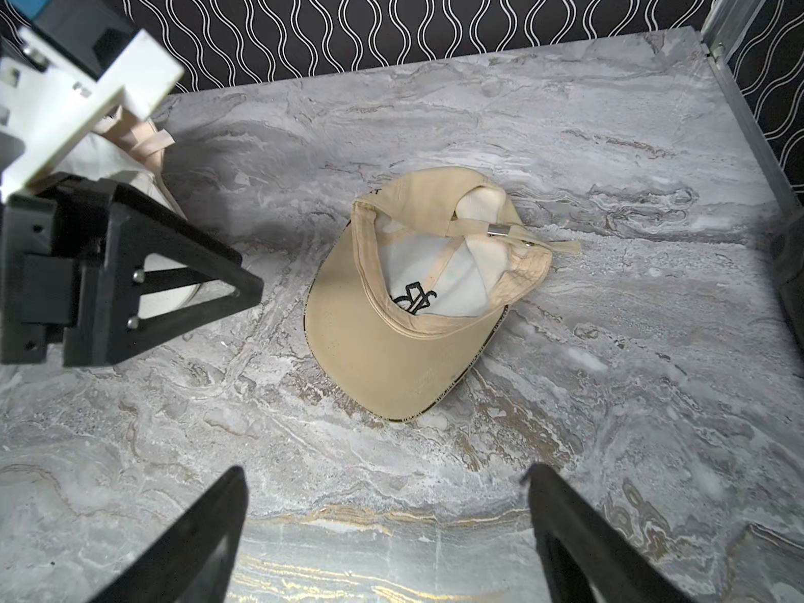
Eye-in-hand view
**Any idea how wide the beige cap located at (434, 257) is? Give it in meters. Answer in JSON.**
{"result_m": 0.183}

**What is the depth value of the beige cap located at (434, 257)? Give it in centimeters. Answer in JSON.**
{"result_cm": 39.2}

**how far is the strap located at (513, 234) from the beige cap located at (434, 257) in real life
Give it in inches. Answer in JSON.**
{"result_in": 3.5}

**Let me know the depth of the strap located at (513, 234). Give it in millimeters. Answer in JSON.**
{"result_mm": 345}

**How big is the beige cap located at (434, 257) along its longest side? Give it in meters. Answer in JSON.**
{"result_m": 0.261}

